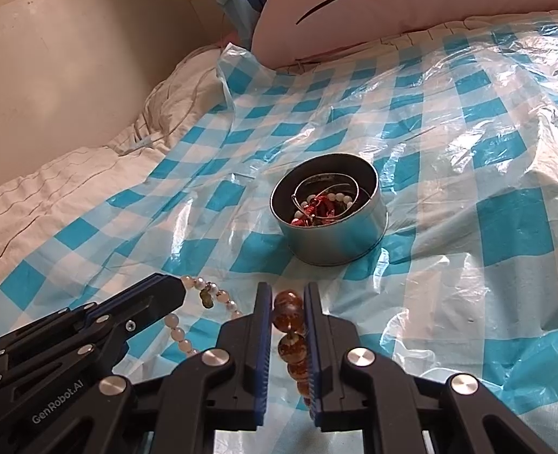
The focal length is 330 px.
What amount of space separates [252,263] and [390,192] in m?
0.150

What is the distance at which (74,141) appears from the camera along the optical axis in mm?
762

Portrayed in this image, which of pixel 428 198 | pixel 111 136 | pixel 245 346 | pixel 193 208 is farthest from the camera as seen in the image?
pixel 111 136

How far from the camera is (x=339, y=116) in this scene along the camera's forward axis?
0.526 m

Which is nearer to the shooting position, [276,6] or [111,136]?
[276,6]

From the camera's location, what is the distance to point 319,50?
0.825 meters

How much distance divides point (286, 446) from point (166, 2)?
138.0 centimetres

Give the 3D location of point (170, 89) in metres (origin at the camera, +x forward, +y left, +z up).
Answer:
(0.842, 0.308, 0.381)

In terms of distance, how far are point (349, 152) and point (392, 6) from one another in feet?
1.905

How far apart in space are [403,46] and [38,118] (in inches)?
37.37

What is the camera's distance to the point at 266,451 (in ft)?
0.521

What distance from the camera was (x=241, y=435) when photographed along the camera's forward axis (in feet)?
0.561

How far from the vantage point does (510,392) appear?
129 millimetres

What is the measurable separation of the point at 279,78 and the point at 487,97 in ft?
1.910

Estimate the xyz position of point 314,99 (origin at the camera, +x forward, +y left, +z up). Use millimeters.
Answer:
(671, -75, 270)

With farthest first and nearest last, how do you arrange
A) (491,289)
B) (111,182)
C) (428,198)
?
(111,182) > (428,198) > (491,289)

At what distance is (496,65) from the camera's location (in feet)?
1.371

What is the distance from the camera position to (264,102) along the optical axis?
749 millimetres

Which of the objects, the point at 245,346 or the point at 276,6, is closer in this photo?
the point at 245,346

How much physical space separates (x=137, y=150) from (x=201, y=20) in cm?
82.2

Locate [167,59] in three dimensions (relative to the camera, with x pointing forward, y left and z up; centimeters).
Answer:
(103.1, 40.3, 59.2)

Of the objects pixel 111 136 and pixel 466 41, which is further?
pixel 111 136

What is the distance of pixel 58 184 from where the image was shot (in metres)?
0.504
